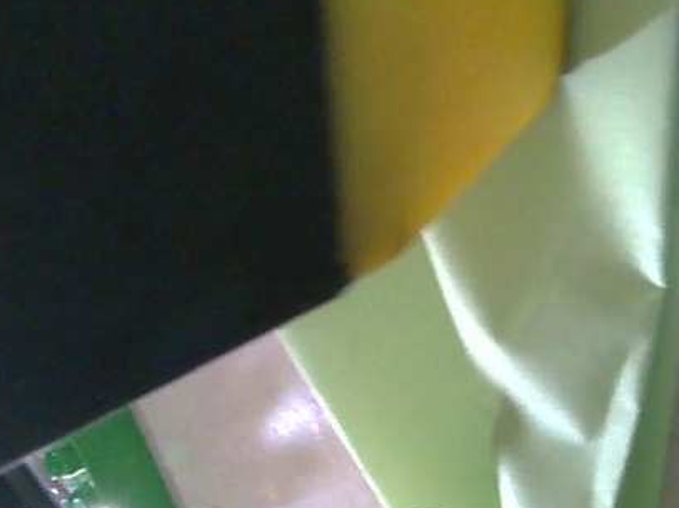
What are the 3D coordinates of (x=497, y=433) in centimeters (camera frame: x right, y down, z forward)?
(2.2, 2.5, 8.6)

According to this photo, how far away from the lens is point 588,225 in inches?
2.97

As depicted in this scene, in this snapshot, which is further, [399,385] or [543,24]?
[399,385]

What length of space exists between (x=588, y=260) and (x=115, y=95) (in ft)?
0.187

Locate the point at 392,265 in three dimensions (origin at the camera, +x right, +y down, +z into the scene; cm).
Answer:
(0.9, 0.2, 10.4)

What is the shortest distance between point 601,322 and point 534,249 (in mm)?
12

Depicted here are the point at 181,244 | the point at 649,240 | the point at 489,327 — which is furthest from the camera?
the point at 489,327

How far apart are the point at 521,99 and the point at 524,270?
29 mm

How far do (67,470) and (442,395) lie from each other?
0.167 metres

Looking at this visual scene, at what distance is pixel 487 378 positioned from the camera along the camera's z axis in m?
0.087

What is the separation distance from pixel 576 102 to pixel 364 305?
52mm

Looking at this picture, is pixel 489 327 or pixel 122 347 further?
pixel 489 327

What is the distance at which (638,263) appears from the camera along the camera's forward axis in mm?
72

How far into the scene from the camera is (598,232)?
0.075 meters

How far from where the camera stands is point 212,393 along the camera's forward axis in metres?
0.166

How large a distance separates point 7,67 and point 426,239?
6.6cm

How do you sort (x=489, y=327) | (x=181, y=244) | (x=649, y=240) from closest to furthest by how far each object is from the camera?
(x=181, y=244) → (x=649, y=240) → (x=489, y=327)

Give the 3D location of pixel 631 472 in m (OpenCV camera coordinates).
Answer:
(0.038, 0.028, 0.079)

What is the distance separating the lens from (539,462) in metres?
0.083

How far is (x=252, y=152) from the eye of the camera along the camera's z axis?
0.144 ft

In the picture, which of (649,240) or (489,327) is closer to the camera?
(649,240)

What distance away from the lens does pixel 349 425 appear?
0.110 m

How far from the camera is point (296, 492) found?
14.9cm
